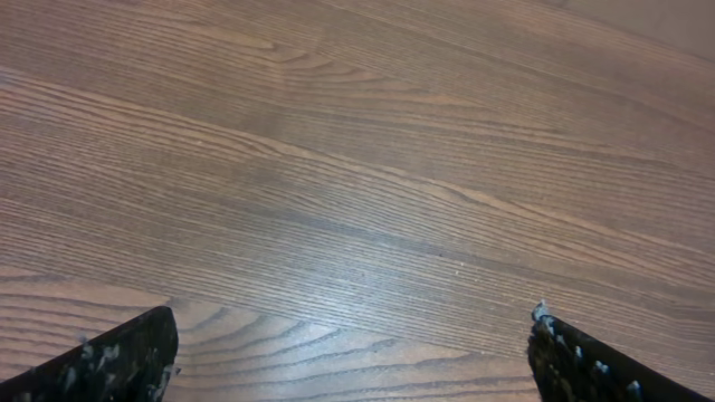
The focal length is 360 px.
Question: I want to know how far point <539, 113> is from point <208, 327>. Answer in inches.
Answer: Close to 18 in.

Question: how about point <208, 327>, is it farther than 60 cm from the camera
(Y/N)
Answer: N.

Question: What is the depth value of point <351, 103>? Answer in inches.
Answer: I'd estimate 16 in.

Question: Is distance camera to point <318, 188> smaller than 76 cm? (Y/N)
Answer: Y.

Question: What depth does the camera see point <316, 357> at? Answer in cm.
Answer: That's 29 cm.

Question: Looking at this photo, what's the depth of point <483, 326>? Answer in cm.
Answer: Depth: 33 cm.

